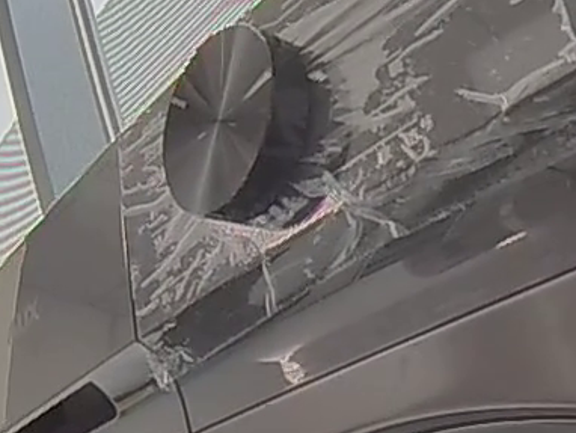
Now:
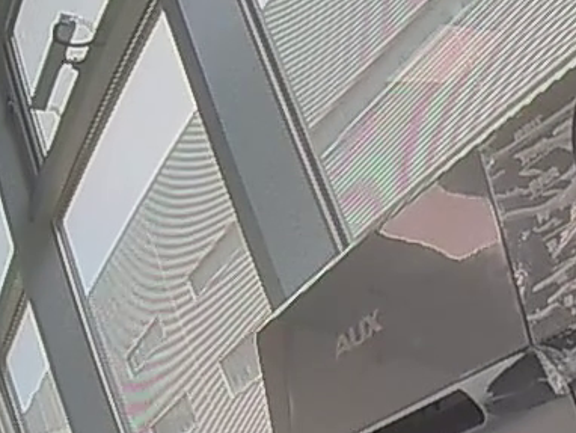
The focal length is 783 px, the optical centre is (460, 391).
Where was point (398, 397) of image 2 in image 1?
[49, 386]
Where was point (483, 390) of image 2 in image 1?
[108, 382]
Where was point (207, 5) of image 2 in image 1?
out of view
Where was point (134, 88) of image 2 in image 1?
out of view
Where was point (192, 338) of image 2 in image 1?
out of view
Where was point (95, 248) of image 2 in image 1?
out of view
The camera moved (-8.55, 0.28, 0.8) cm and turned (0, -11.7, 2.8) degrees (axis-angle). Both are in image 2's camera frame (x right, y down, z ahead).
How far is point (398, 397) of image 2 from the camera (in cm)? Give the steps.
In image 1: (49, 386)
Lens distortion: too large to triangulate
Estimated depth ≈ 34.4 cm
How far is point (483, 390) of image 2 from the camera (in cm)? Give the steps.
In image 1: (108, 382)
Lens distortion: too large to triangulate
Estimated depth ≈ 31.0 cm
